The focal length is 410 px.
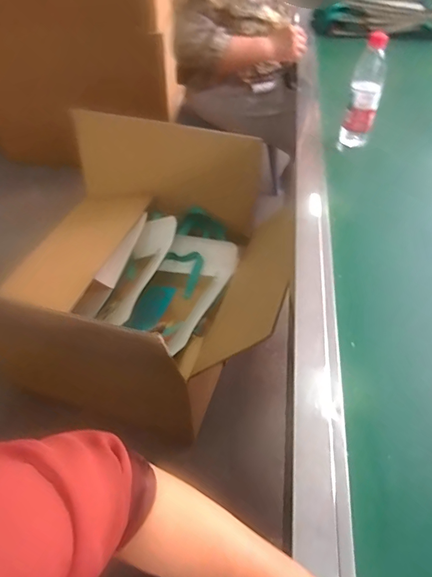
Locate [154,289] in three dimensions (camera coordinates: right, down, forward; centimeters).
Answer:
(-16.4, 0.3, 109.6)

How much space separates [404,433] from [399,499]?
0.110m

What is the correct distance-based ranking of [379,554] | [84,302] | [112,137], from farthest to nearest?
[112,137] > [84,302] > [379,554]

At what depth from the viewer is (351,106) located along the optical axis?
0.925 metres

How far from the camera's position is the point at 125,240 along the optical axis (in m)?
1.189

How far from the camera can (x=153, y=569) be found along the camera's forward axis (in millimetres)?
340

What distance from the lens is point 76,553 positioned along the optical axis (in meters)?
0.228

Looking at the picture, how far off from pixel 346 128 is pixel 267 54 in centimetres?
36.4

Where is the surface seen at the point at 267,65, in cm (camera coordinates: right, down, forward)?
(16.2, -69.8, 128.8)

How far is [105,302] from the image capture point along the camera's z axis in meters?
1.125

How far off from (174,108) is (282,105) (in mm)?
705

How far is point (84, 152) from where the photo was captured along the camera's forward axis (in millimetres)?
1351

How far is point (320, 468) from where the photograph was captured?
0.455 metres

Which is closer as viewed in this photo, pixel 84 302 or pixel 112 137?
pixel 84 302

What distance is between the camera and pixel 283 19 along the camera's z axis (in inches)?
47.72

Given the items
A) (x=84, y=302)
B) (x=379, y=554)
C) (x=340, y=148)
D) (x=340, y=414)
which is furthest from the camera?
(x=84, y=302)

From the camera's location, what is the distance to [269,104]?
134.9cm

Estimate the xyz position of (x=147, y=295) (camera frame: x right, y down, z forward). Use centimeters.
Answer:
(-18.1, 1.7, 109.0)

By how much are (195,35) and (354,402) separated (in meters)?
0.996

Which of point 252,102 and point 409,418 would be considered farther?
point 252,102

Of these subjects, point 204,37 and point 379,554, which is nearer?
point 379,554

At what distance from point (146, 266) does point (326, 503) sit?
32.39 inches

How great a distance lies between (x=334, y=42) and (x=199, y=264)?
107.9cm
